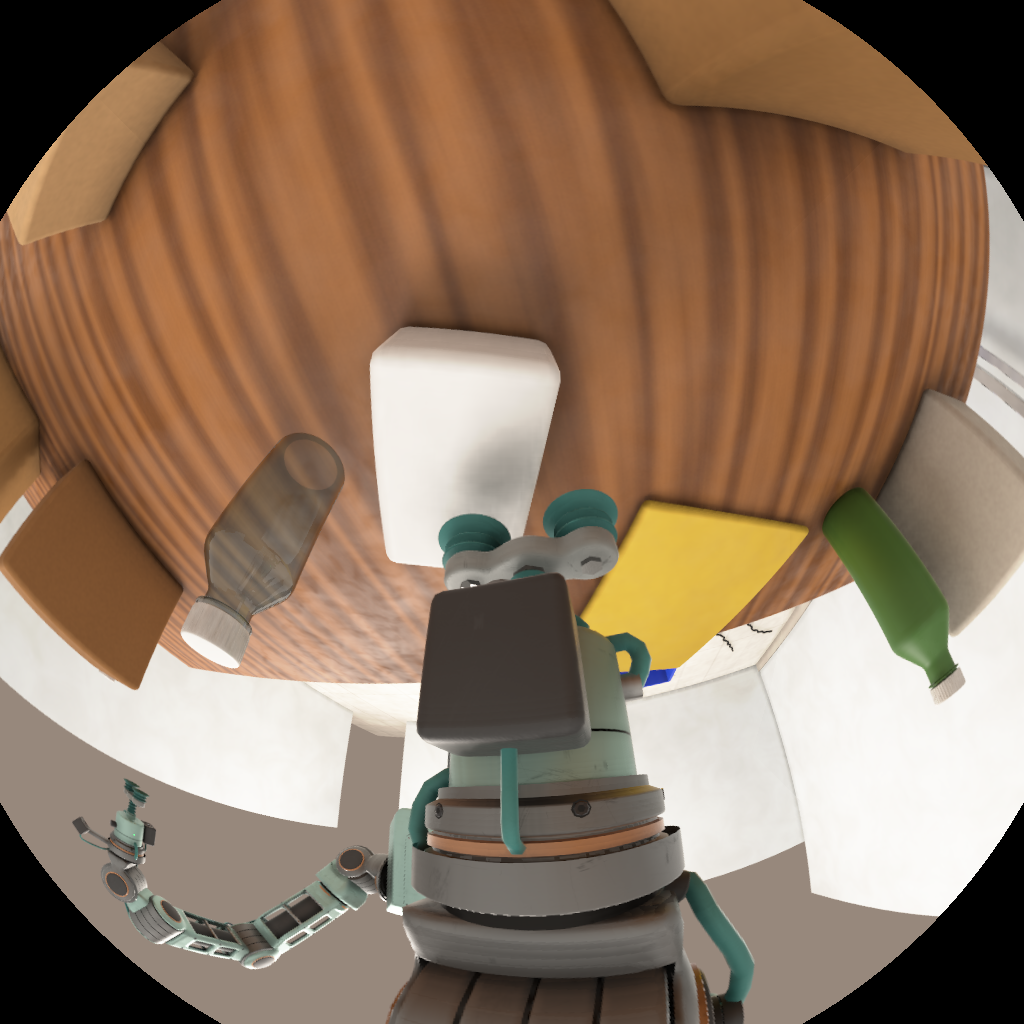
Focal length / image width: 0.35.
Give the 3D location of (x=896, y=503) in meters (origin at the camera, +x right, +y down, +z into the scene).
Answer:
(0.394, -0.009, 0.209)

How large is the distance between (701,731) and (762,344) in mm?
3627

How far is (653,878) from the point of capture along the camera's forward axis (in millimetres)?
38

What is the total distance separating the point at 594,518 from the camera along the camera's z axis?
13.2 cm

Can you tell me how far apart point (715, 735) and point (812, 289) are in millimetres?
3674

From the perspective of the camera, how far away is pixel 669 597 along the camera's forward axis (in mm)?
307

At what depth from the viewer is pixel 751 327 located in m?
0.154

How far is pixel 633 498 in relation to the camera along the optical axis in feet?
0.781

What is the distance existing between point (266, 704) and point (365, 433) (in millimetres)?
3312

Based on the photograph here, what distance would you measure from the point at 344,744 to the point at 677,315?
167.85 inches

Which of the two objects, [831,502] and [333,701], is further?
[333,701]

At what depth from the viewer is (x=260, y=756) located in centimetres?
190.3

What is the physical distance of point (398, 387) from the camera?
0.432ft

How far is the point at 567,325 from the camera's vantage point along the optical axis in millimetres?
161

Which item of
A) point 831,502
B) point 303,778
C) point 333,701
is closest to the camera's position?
point 831,502

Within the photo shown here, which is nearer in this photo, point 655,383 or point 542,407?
point 542,407

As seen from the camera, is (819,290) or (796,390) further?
(796,390)

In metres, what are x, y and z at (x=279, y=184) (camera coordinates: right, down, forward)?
(-0.117, -0.165, 0.095)

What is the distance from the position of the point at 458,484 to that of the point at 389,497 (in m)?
0.036

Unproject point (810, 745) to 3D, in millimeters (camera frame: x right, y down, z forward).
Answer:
(2422, 1894, 1691)

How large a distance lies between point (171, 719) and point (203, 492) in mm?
2702

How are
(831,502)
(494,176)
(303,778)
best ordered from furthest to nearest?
(303,778) > (831,502) > (494,176)

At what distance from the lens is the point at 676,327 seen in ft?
0.521
